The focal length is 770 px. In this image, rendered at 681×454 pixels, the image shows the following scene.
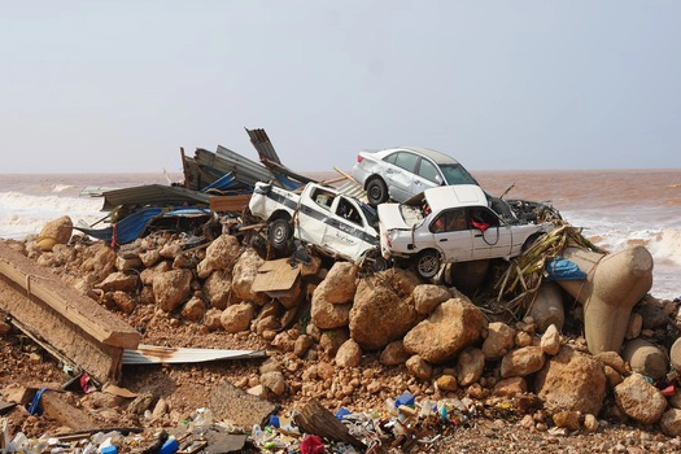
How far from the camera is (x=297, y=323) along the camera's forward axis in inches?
468

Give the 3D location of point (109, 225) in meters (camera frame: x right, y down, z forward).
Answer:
(-4.88, -0.04, 16.28)

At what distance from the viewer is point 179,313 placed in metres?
13.1

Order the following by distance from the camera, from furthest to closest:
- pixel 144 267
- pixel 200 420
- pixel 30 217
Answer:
1. pixel 30 217
2. pixel 144 267
3. pixel 200 420

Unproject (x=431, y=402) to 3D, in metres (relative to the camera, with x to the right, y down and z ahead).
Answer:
(1.15, 2.23, 9.70)

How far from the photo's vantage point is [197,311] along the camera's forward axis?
12.9 meters

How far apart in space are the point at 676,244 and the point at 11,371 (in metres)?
23.2

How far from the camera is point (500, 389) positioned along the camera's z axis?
32.8ft

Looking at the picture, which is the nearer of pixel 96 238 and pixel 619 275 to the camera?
pixel 619 275

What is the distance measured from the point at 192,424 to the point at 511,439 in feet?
12.7

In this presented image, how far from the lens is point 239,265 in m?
12.7

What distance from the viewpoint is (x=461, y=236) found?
11.3 meters

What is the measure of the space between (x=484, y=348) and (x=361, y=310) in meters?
1.76

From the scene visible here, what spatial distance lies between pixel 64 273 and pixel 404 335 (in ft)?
25.3

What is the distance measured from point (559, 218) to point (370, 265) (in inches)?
134

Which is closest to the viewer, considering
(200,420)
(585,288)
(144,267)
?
(200,420)

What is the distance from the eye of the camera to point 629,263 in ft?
34.7

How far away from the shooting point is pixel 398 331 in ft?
35.5

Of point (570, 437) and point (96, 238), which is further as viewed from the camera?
point (96, 238)

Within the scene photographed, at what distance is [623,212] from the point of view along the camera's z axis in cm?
3964

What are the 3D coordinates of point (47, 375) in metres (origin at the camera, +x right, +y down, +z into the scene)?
(-4.40, 2.23, 11.49)

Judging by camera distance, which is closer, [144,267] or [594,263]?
[594,263]

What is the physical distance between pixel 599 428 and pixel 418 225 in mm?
3675
